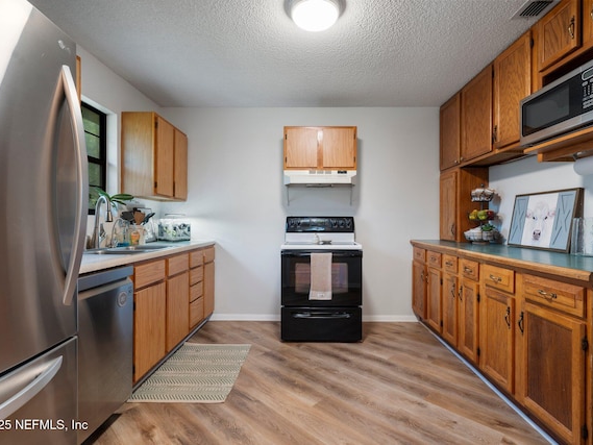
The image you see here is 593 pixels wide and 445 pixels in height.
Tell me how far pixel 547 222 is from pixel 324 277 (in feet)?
5.77

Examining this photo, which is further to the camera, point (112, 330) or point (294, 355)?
point (294, 355)

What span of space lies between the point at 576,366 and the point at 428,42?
2.10m

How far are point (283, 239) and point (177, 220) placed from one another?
122cm

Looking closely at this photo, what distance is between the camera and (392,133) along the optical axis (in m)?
3.40

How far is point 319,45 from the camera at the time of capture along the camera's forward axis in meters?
2.18

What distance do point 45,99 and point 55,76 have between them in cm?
11

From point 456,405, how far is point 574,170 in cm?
164

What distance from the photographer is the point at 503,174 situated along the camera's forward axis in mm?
2753

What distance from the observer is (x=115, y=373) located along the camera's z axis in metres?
1.63

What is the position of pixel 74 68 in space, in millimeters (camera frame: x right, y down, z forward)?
(-835, -581, 1177)

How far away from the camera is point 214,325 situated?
3254mm

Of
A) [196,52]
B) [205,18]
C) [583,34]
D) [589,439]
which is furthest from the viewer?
[196,52]

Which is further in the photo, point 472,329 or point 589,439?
point 472,329

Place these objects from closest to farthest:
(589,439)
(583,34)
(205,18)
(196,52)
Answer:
(589,439)
(583,34)
(205,18)
(196,52)

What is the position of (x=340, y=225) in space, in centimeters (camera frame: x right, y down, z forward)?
(48, 3, 333)

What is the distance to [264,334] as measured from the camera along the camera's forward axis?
3004mm

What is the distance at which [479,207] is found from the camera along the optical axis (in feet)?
9.75

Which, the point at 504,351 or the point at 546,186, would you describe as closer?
the point at 504,351

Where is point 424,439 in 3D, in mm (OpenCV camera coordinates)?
(650, 1097, 1521)

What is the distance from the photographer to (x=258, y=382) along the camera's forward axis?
6.84 feet

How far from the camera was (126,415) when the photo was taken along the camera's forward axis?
176cm

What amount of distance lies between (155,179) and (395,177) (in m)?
2.45
